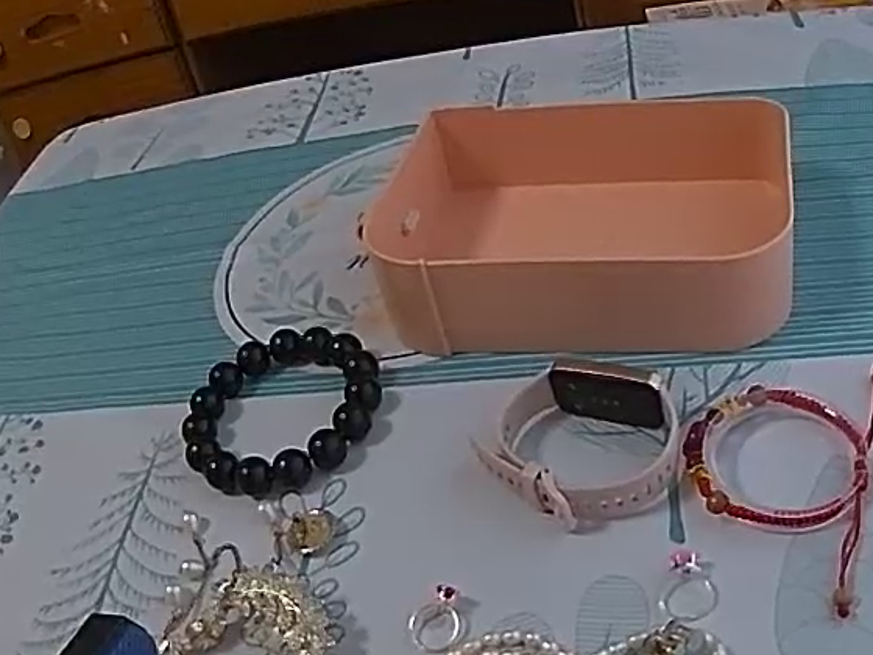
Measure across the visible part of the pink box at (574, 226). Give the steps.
Physical size ~ 19.1 cm
Edges: (362, 229), (792, 224)
Size in the image = sqrt((792 - 362)**2 + (229 - 224)**2) = 430 px
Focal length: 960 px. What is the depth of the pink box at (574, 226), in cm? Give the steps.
Depth = focal length * physical size / size in the image = 960 * 19.1 / 430 = 42.6 cm
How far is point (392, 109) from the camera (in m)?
0.583
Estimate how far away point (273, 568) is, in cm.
32.7
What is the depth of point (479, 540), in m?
0.323
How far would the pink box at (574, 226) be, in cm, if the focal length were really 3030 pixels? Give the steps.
Depth = focal length * physical size / size in the image = 3030 * 19.1 / 430 = 134.6 cm
